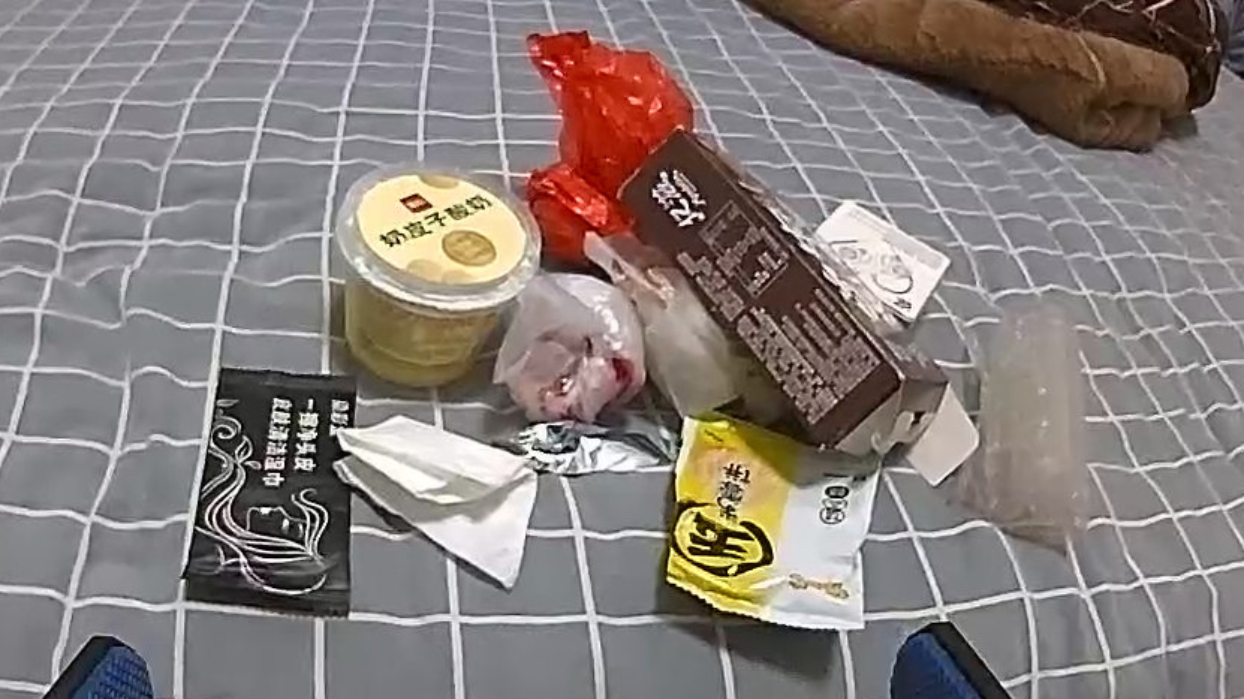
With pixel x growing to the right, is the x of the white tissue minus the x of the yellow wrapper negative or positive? Negative.
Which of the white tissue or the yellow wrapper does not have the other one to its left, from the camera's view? The white tissue.
